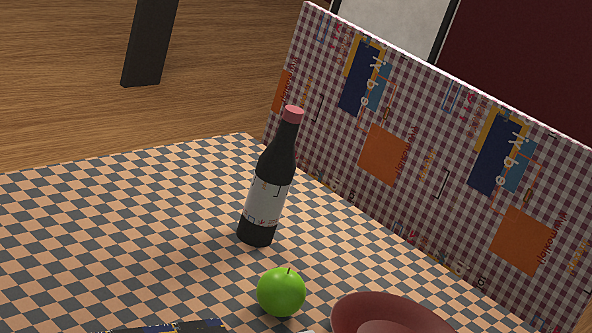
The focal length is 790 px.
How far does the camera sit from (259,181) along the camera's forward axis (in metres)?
1.205

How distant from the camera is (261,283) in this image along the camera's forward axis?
108.3cm

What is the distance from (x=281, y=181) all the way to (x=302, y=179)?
1.033 feet

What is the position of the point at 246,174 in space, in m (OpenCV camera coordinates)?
(-0.091, 0.014, 1.463)

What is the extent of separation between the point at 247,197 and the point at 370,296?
0.803 ft

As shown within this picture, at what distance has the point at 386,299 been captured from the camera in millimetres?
1189

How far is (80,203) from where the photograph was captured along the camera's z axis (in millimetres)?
1212

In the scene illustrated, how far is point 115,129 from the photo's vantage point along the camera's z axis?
9.483 feet

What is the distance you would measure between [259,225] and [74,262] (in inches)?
11.50

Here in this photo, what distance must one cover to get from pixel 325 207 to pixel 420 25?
4.817ft

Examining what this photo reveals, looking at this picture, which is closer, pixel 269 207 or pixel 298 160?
pixel 269 207

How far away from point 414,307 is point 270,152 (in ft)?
1.048

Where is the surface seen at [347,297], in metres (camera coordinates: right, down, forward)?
(0.076, 0.193, 1.157)

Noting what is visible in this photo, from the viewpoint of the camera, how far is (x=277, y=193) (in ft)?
3.964

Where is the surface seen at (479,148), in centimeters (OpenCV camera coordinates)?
(32.1, -3.2, 138.0)

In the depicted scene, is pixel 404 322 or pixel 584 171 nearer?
pixel 404 322

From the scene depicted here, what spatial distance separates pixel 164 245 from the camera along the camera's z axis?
1.177 metres

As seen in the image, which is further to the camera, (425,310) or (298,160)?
(298,160)

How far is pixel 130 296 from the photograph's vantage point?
1047mm

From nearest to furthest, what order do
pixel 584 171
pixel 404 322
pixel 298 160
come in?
pixel 404 322, pixel 584 171, pixel 298 160

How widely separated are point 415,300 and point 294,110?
361 millimetres

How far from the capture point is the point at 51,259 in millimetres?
1069

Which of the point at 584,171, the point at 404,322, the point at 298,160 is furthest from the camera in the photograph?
the point at 298,160
